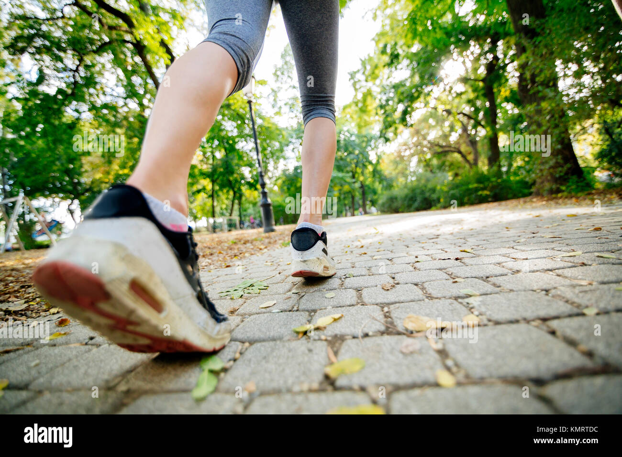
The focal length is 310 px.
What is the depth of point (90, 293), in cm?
34.7
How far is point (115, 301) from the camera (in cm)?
35.2
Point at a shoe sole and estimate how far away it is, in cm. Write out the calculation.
Position in the image: (122, 303)
Endpoints: (42, 264), (219, 348)
Size in pixels = sqrt((219 - 42)^2 + (348 - 264)^2) = 196 px
Actual size: about 23.1 cm
Distance = focal length * actual size / size in pixels = 310 * 23.1 / 196 = 36.5 cm
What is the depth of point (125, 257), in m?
0.363
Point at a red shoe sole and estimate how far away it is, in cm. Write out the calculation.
Position in the image: (94, 294)
Endpoints: (38, 268), (219, 350)
Size in pixels = sqrt((219 - 38)^2 + (350 - 268)^2) = 199 px
Actual size: about 22.0 cm
Distance = focal length * actual size / size in pixels = 310 * 22.0 / 199 = 34.3 cm
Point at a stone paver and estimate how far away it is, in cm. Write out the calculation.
Position in the image: (467, 401)
Endpoints: (390, 401), (551, 411)
Size in pixels = sqrt((551 - 390)^2 + (411 - 401)^2) = 161 px
Actual size: about 17.3 cm
Distance = focal length * actual size / size in pixels = 310 * 17.3 / 161 = 33.3 cm
